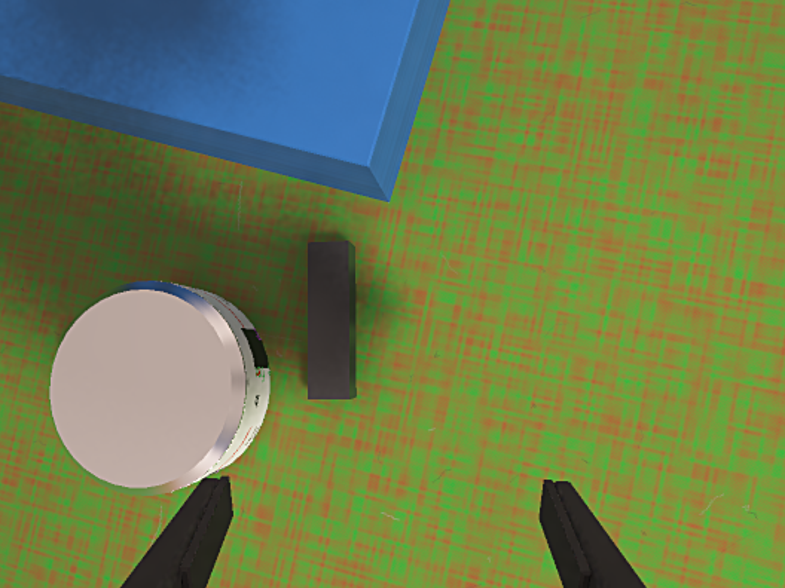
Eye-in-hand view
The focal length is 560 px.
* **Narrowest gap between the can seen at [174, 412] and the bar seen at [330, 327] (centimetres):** 2 cm
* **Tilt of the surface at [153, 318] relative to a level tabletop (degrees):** 0°
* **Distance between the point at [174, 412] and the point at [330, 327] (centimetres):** 7 cm
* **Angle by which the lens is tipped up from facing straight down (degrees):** 10°
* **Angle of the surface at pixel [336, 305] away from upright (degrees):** 90°
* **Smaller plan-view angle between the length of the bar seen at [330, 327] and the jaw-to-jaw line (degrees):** 89°
